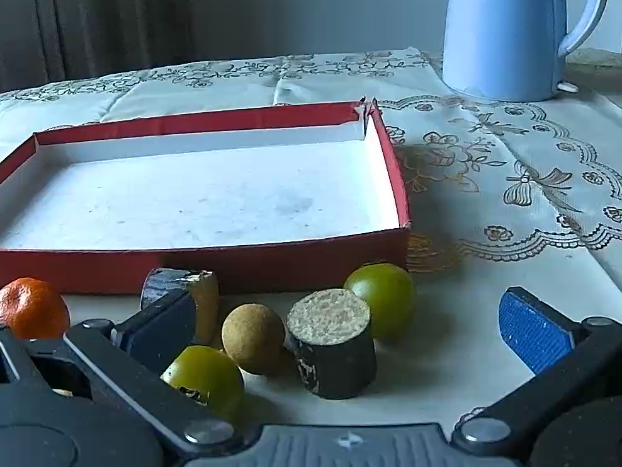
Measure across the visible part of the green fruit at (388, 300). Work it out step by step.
Real span: about 3.4 cm
Edge pixels: (368, 265), (405, 330)
Apparent span = sqrt((405 - 368)^2 + (330 - 265)^2) = 75 px
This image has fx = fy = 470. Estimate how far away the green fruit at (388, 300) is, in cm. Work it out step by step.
Depth = focal length * real span / apparent span = 470 * 3.4 / 75 = 21.3 cm
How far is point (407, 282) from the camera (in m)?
0.21
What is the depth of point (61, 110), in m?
0.53
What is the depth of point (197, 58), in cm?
138.2
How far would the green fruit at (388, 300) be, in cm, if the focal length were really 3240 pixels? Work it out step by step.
Depth = focal length * real span / apparent span = 3240 * 3.4 / 75 = 146.9 cm
